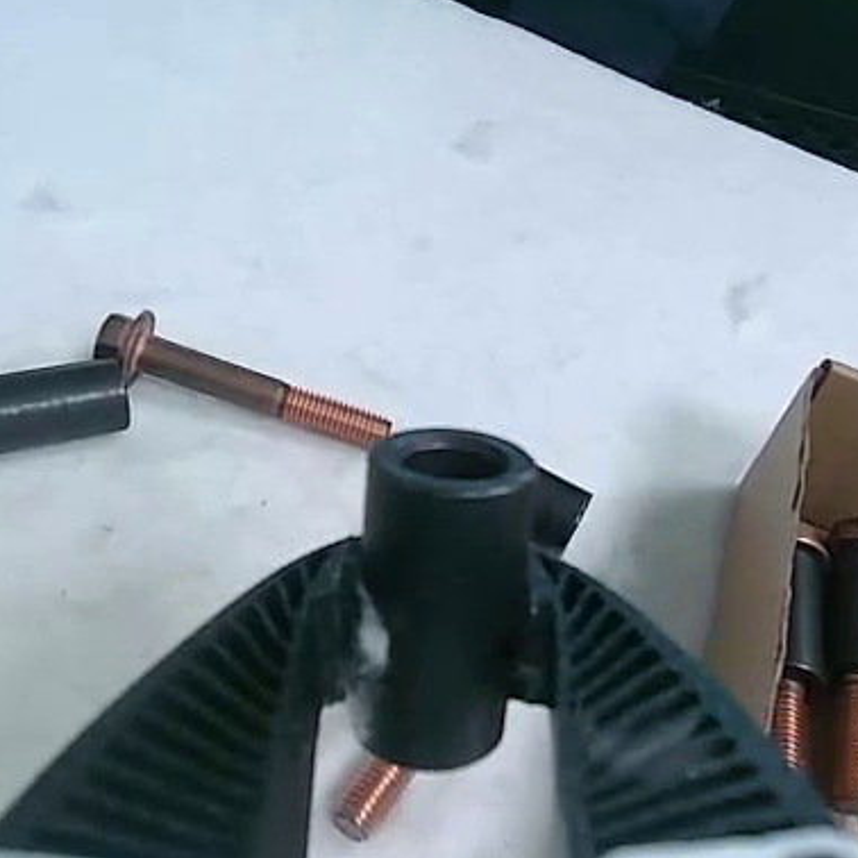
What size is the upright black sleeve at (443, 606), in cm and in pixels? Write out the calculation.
Physical size ≈ 4.4 cm
Edges: (432, 769), (457, 430)
Size in pixels = √((457 − 432)² + (769 − 430)²) = 340 px
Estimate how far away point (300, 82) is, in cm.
37.0
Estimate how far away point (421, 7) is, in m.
0.43
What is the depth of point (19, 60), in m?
0.34
